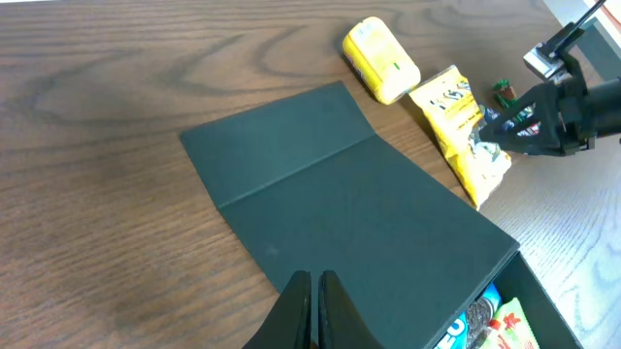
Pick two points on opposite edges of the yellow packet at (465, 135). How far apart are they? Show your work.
Physical size ≈ 16.3 cm
Edges: (433, 77), (494, 187)
Apparent size = √((494 - 433)² + (187 - 77)²) = 126 px
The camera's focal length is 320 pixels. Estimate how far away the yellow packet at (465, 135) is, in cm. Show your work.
Depth = focal length × physical size / apparent size = 320 × 16.3 / 126 = 41.4 cm
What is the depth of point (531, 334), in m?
0.293
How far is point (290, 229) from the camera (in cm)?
25.8
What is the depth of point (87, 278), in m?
0.216
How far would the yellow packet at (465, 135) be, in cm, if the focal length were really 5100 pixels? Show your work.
Depth = focal length × physical size / apparent size = 5100 × 16.3 / 126 = 659.8 cm
